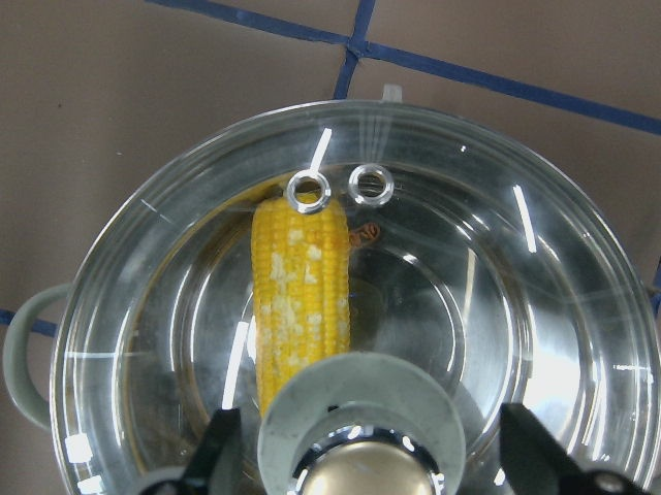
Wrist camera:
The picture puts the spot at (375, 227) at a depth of 27 cm.
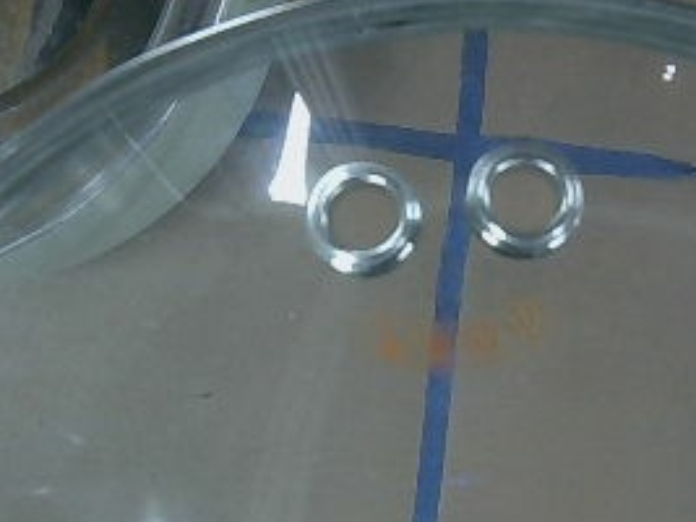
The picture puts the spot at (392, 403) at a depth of 42 cm.
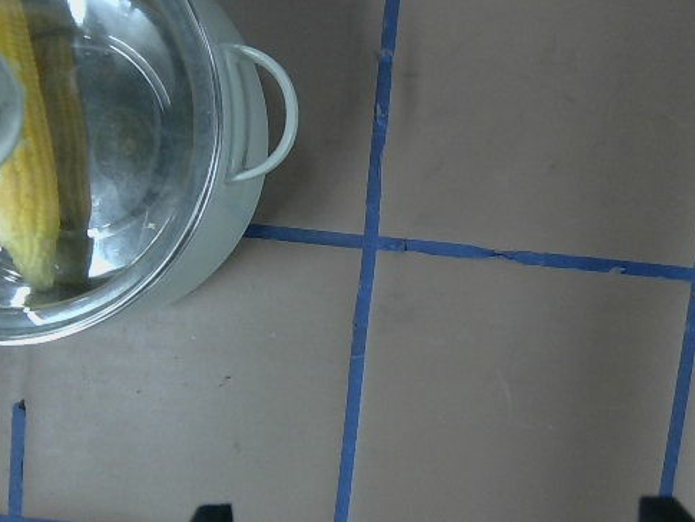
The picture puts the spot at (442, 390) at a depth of 49 cm.
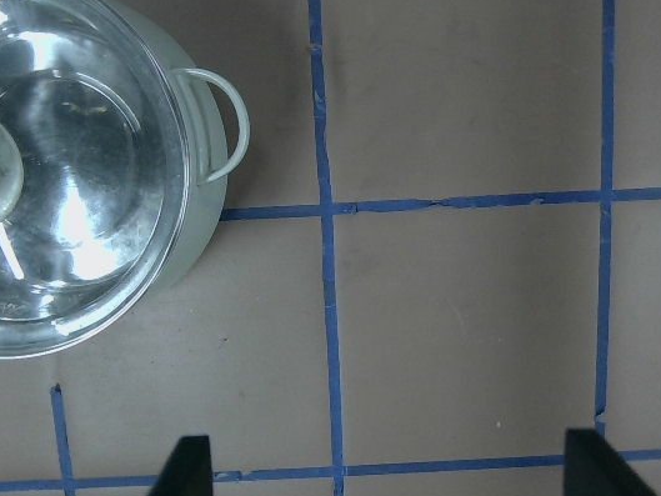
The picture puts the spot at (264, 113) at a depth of 48 cm.
